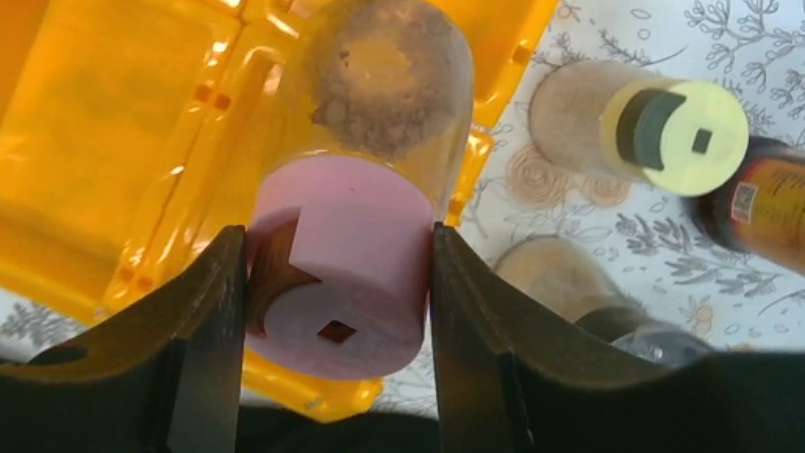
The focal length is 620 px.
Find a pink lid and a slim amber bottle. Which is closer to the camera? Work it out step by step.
Pink lid: at (350, 324), depth ≈ 13.4 cm
Slim amber bottle: at (780, 210), depth ≈ 27.9 cm
Compare the depths: 13.4 < 27.9
Closer: pink lid
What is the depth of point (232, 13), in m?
0.255
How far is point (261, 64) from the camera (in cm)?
26.4
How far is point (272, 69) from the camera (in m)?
0.272
